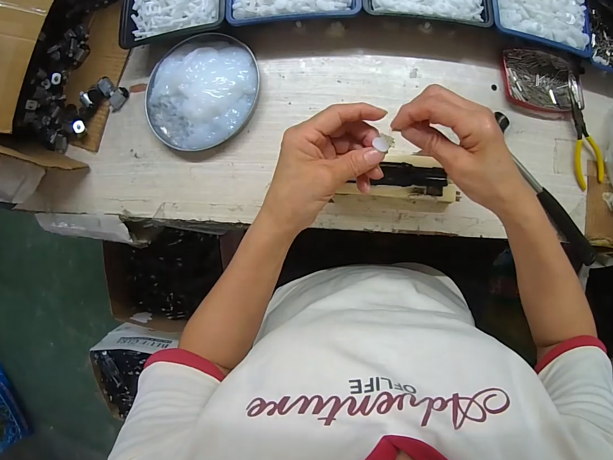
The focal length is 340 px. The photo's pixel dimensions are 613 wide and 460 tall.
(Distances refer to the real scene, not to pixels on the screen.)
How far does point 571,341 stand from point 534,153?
0.222 m

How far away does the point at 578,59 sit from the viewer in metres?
0.310

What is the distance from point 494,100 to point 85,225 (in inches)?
21.81

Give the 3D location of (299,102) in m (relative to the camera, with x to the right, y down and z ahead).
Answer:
(-0.008, -0.143, 0.368)

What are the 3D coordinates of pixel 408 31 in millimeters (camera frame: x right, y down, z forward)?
(117, -230, 339)

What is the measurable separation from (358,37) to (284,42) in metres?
0.087

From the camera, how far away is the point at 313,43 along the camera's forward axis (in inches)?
14.17

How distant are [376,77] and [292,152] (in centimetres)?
17.7

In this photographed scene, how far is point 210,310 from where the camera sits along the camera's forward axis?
0.311 meters

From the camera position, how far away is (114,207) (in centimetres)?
40.2

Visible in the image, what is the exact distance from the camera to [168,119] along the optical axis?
38.0cm

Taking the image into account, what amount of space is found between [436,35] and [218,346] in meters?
0.419

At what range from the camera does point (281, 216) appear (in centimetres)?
26.2

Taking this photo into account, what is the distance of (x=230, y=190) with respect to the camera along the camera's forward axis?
1.268ft

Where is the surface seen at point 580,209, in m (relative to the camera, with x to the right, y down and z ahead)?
(0.352, -0.025, 0.337)

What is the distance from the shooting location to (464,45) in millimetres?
337

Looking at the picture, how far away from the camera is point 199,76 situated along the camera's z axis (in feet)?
1.138

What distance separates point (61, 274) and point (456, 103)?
1539mm
